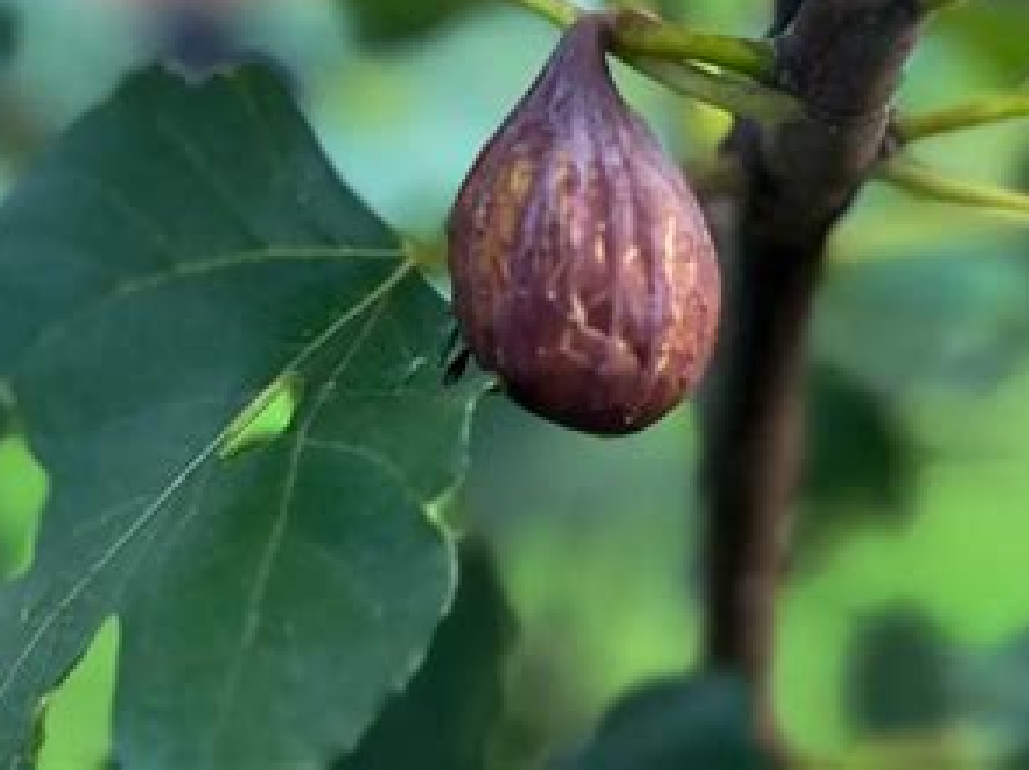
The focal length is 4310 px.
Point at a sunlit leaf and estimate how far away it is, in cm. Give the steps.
Location: (159, 404)
Edges: (180, 82), (222, 768)
Span in pixels = √((222 - 180)² + (768 - 82)²) = 687 px
Real span ≈ 10.6 cm
Distance = focal length × real span / span in pixels = 4310 × 10.6 / 687 = 66.5 cm
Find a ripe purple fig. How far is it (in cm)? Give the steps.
Location: (582, 253)
Edges: (565, 36), (610, 432)
Span in pixels = √((610 - 565)² + (432 - 36)²) = 399 px
Real span ≈ 5.8 cm
Distance = focal length × real span / span in pixels = 4310 × 5.8 / 399 = 62.7 cm
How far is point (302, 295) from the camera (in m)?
0.69
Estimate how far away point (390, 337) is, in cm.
66.6
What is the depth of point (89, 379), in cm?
71.3
